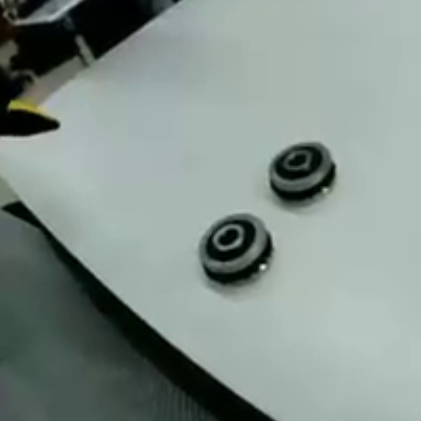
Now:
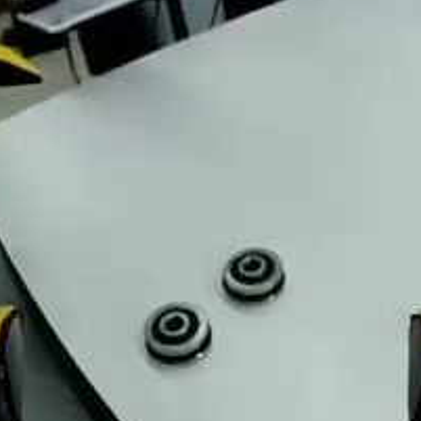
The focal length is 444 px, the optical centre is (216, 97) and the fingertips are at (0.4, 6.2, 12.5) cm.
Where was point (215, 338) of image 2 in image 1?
[275, 243]
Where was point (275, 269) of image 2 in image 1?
[323, 159]
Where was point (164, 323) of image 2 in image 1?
[218, 239]
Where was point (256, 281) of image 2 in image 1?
[305, 175]
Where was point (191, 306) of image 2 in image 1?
[243, 216]
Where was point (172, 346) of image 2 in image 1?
[231, 262]
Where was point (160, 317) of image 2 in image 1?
[213, 234]
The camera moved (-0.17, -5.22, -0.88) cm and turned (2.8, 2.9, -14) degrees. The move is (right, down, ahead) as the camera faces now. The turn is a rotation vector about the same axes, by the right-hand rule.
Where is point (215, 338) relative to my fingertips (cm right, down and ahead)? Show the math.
Match in image 1: (275, 243)
Lens distortion: too large to triangulate
Estimated depth: about 26.3 cm
Right of the camera: about 0.0 cm
Down from the camera: about 15.9 cm
Offset = (right, down, depth) - fingertips = (0.0, 15.9, 26.3) - (0.4, 6.2, 12.5) = (-0.4, 9.7, 13.8) cm
Between the fingers? no
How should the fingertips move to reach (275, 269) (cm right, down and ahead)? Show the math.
Match in image 1: (323, 159)
Lens distortion: too large to triangulate
Estimated depth: about 28.8 cm
Right of the camera: about 4.1 cm
Down from the camera: about 11.8 cm
Offset = (right, down, depth) - fingertips = (4.1, 11.8, 28.8) - (0.4, 6.2, 12.5) = (3.7, 5.6, 16.3) cm
Between the fingers? no
